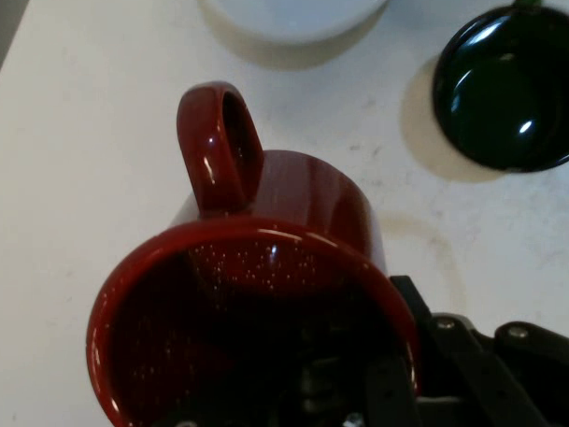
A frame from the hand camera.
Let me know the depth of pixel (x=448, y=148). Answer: 38.7 cm
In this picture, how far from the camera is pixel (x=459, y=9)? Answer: 38.2 cm
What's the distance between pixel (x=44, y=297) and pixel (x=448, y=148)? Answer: 34.1 cm
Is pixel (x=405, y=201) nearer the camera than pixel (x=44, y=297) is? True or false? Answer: True
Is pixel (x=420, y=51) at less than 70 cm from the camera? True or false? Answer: True
